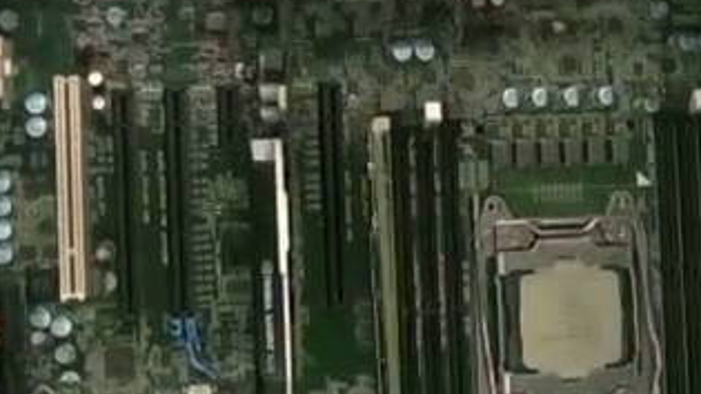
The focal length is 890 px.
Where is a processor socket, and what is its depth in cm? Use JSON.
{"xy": [564, 328], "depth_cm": 36.1}
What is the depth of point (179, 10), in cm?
35.6
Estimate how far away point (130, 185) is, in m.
0.346
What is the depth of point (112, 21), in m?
0.350
